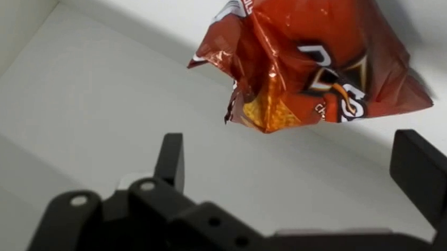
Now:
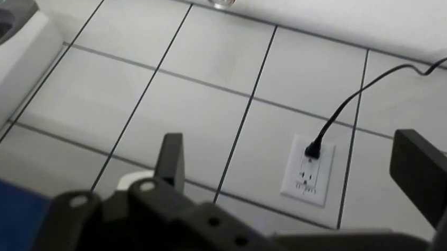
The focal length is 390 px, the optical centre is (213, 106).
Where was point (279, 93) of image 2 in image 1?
out of view
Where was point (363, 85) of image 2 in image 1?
out of view
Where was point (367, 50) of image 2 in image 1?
out of view
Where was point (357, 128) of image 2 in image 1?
out of view
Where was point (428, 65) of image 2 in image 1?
out of view
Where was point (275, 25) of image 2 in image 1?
out of view
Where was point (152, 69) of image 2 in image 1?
out of view
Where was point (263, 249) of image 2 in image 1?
on the gripper
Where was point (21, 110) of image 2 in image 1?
out of view
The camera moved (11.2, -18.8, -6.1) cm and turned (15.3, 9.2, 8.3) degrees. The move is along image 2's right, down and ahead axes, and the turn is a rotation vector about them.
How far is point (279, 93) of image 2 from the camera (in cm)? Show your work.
In image 1: out of view, so can't triangulate
Depth ≈ 74.9 cm
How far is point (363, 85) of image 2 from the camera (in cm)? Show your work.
In image 1: out of view, so can't triangulate
Depth ≈ 76.7 cm
